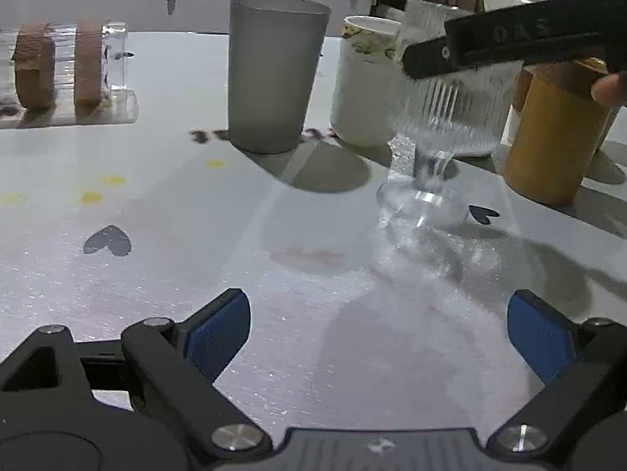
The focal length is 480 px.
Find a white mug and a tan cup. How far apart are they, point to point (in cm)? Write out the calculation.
White mug: pixel (368, 69), depth ~ 36.3 cm
Tan cup: pixel (562, 128), depth ~ 35.2 cm
Difference in the image plane ~ 15.6 cm
Depth difference = 36.3 - 35.2 = 1.1 cm
Straight-line distance = sqrt(difference in the image plane**2 + depth difference**2) = sqrt(15.6**2 + 1.1**2) = 15.6 cm
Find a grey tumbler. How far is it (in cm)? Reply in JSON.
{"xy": [275, 32], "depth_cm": 31.3}
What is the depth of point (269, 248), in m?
0.27
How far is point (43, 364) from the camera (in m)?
0.08
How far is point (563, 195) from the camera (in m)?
0.38
